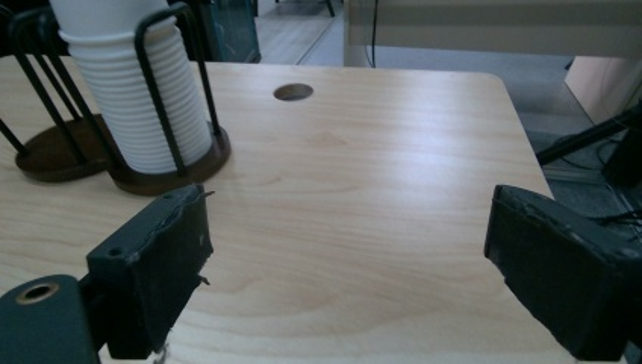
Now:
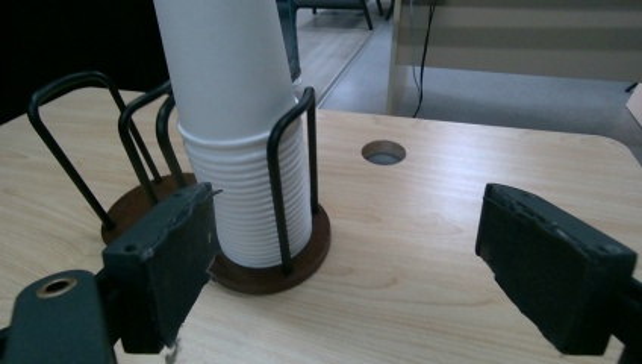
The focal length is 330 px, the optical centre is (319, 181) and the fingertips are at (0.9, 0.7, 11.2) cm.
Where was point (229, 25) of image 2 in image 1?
out of view
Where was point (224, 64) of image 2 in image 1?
out of view
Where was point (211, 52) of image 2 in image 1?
out of view
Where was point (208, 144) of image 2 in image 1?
[84, 42]
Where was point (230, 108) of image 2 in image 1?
[96, 5]
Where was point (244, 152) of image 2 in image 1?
[116, 49]
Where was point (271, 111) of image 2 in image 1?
[136, 11]
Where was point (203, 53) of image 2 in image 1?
out of view
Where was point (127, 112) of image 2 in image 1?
[14, 24]
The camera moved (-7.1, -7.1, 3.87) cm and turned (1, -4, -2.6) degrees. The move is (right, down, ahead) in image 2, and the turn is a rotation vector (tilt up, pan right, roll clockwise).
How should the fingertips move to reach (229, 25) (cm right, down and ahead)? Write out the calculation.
Match in image 1: out of view, so can't triangulate
Estimated depth ≈ 14.8 cm
Right of the camera = (x - centre x) · depth / focal length = (229 - 319) · 14.8 / 330 = -4.0 cm
Down from the camera = (y - centre y) · depth / focal length = (25 - 181) · 14.8 / 330 = -7.0 cm
Offset = (right, down, depth) - fingertips = (-4.0, -7.0, 14.8) - (0.9, 0.7, 11.2) = (-4.9, -7.7, 3.6) cm
Would the fingertips close on that exact spot? no
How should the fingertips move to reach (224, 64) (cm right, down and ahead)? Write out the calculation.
Match in image 1: out of view, so can't triangulate
Estimated depth ≈ 15.7 cm
Right of the camera = (x - centre x) · depth / focal length = (224 - 319) · 15.7 / 330 = -4.5 cm
Down from the camera = (y - centre y) · depth / focal length = (64 - 181) · 15.7 / 330 = -5.6 cm
Offset = (right, down, depth) - fingertips = (-4.5, -5.6, 15.7) - (0.9, 0.7, 11.2) = (-5.4, -6.3, 4.5) cm
Would the fingertips close on that exact spot? no
